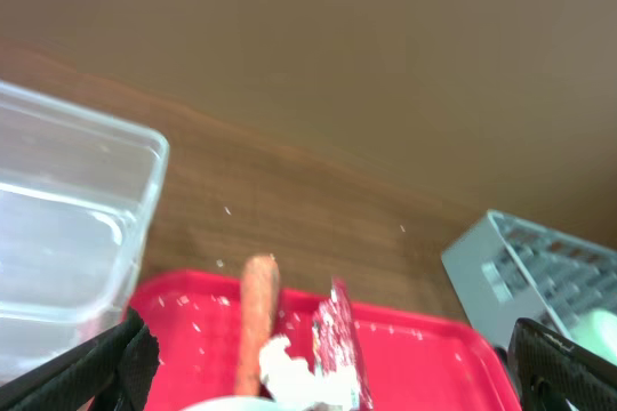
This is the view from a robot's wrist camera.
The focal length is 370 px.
Query: Can you confirm the red tray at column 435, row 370 lies to the right of the end effector? Answer in JSON.
Result: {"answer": true}
Query: 34 centimeters forward along the gripper axis — would that still leave it short of the red tray? Answer in JSON.
Result: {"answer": false}
Query: In the gripper's own coordinates, how far up or down is the red tray from its approach axis (centimeters)? Answer in JSON. Use signs: + is up.
Result: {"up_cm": -26.4}
